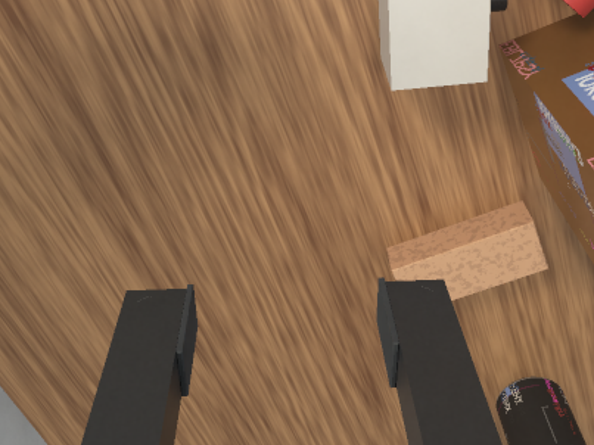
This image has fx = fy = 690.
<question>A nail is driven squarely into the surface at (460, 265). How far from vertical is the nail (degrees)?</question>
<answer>0 deg.</answer>
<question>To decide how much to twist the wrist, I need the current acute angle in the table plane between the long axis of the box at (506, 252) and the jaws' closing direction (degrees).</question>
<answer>23 deg.</answer>
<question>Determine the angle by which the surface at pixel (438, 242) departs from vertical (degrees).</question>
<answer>0 deg.</answer>
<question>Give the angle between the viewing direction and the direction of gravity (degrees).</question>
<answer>35 deg.</answer>
